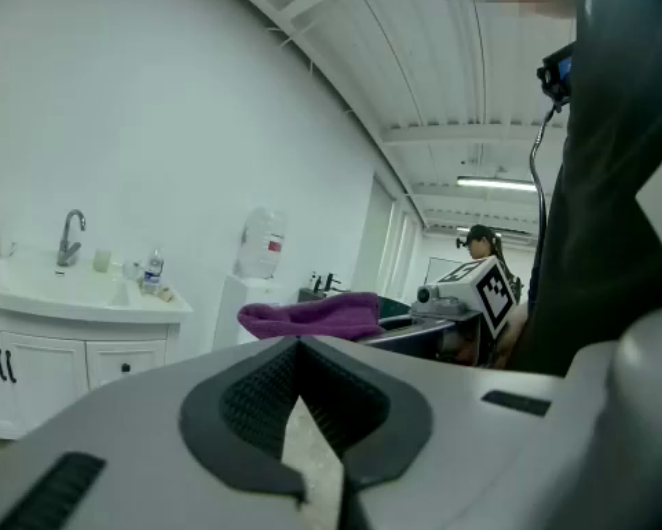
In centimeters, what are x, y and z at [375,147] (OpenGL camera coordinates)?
(71.5, 174.6, -285.0)

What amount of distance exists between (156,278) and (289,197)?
1.217 m

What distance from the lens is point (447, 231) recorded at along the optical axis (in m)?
4.778

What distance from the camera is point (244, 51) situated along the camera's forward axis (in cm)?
93.5

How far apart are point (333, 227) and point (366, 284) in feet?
5.748

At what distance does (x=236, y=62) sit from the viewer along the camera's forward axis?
0.924 metres

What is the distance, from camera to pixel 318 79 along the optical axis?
1597mm

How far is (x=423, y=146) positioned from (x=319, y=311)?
11.206 feet

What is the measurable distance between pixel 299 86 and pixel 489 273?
2065mm

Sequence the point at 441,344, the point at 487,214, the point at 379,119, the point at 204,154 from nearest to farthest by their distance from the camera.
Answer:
the point at 441,344, the point at 204,154, the point at 379,119, the point at 487,214

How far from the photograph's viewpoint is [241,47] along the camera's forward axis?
0.907m

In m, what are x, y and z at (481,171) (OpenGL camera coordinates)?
(2.532, 1.442, -2.916)

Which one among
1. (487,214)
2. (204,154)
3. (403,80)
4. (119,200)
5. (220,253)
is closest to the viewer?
(119,200)

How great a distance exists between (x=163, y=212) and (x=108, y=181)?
33.4 centimetres

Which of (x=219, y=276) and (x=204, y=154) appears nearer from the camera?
(x=204, y=154)

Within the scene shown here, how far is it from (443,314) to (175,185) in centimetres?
127.5

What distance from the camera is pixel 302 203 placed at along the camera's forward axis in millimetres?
1780

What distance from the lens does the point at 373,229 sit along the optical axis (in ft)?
11.717

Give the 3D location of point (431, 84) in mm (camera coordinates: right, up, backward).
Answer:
(1117, 1786, -1601)

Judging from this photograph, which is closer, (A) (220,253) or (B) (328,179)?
(A) (220,253)

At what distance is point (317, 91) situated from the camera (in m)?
1.627

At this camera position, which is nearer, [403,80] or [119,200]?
[119,200]

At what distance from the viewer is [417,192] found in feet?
13.463
